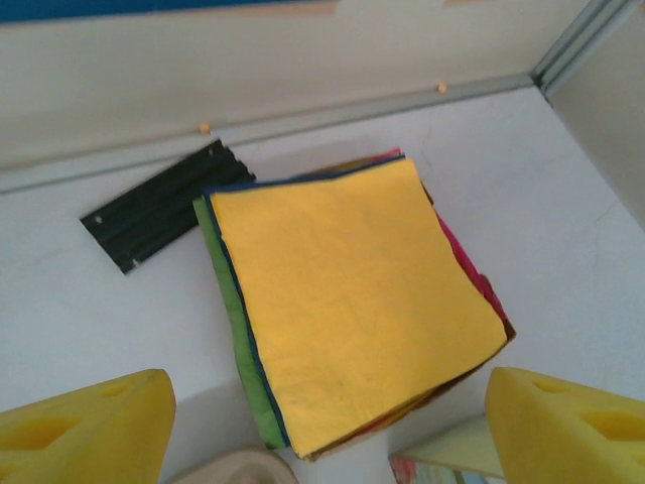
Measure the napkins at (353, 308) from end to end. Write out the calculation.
True size ≈ 21.2 cm
Opposite edges: (294, 177), (402, 415)
Apparent size = √((402 - 294)² + (415 - 177)²) = 261 px
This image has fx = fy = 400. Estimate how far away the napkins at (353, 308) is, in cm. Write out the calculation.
Distance = focal length × true size / apparent size = 400 × 21.2 / 261 = 32.5 cm
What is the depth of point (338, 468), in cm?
31.7
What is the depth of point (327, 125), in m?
0.477
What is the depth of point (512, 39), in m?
0.531
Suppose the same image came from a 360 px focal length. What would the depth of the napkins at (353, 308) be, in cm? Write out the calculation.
Distance = focal length × true size / apparent size = 360 × 21.2 / 261 = 29.2 cm
